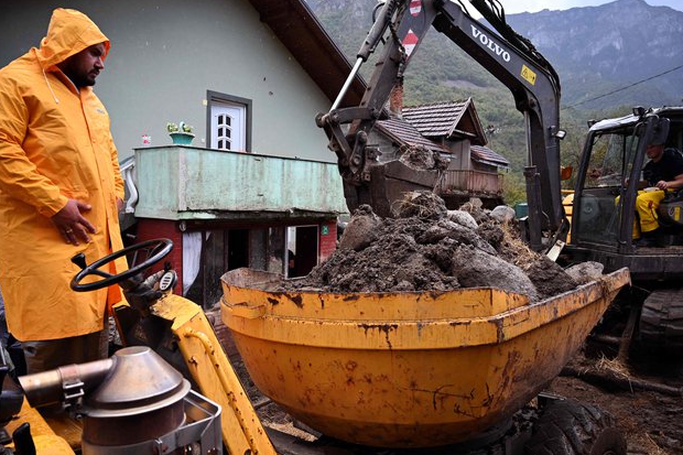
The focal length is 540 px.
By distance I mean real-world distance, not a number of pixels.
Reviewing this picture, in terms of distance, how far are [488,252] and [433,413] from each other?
3.85 ft

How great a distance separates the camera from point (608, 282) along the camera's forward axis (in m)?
3.06

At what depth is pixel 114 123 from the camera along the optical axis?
7.55 m

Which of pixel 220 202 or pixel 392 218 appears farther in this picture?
pixel 220 202

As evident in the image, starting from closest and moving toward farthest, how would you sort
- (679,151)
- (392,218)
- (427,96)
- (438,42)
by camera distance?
1. (392,218)
2. (679,151)
3. (427,96)
4. (438,42)

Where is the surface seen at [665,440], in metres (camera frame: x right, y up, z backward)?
(2.48, -1.62, -4.15)

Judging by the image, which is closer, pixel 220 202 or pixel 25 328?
pixel 25 328

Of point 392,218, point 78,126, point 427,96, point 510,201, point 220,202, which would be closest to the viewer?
point 78,126

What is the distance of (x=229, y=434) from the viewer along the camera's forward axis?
5.89 feet

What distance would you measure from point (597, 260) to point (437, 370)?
4673 millimetres

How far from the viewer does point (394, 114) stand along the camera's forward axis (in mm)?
17253

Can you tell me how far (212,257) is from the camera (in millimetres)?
8074

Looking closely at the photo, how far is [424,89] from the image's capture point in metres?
54.1

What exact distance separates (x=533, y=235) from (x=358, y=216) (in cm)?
315

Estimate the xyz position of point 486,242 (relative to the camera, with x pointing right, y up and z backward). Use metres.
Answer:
(0.83, -0.09, -3.12)

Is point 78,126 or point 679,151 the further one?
point 679,151

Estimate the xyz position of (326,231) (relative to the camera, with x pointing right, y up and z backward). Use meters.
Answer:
(-0.27, -0.08, -9.83)

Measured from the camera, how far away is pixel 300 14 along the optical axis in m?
9.59

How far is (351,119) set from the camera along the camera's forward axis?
12.9 ft

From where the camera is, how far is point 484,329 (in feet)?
6.34

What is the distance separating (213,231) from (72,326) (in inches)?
226

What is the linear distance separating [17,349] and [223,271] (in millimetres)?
4523

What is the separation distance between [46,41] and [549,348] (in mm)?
2667
